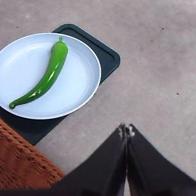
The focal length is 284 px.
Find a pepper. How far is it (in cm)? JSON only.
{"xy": [41, 82], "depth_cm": 52.3}
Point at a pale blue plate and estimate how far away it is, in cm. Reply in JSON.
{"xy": [9, 60], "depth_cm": 55.3}
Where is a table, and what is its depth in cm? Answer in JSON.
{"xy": [172, 19], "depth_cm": 70.0}
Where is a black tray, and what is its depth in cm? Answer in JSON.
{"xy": [103, 54], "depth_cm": 60.0}
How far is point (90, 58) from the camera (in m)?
0.576
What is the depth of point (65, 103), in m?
0.517
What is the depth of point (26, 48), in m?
0.575
